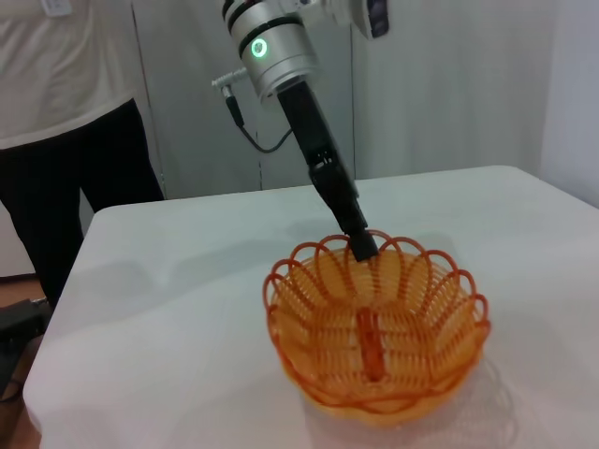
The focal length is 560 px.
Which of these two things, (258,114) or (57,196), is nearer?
(57,196)

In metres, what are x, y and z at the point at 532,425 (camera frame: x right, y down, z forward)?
(0.145, 0.128, 0.368)

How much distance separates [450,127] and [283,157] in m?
0.801

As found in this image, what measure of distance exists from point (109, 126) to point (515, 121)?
0.827 metres

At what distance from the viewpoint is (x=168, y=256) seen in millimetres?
605

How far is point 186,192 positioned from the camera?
1.860 metres

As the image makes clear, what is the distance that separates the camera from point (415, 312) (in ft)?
1.460

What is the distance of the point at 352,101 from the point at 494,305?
4.572ft

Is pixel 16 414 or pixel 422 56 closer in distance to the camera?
pixel 422 56

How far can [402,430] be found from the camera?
365 millimetres

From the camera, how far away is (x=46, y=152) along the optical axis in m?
1.158

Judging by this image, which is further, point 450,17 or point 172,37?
point 172,37

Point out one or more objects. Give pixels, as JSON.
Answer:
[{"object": "yellow basket", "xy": [376, 330]}]

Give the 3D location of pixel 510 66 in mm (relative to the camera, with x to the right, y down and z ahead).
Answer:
(322, -251, 900)

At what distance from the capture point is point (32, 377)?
1.386 feet

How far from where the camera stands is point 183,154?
180.6cm

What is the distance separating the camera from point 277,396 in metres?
0.397

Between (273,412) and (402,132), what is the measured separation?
3.698 ft
